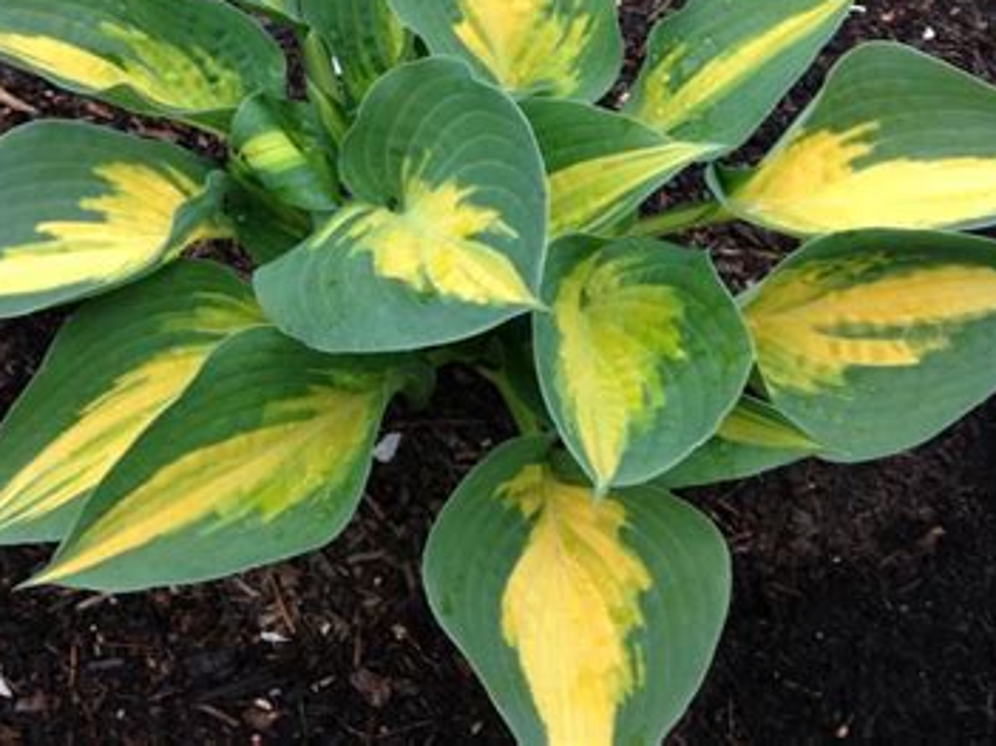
What's the biggest dimension of the variegated leaf at (234, 469)? No need to be exact. 0.14 meters.
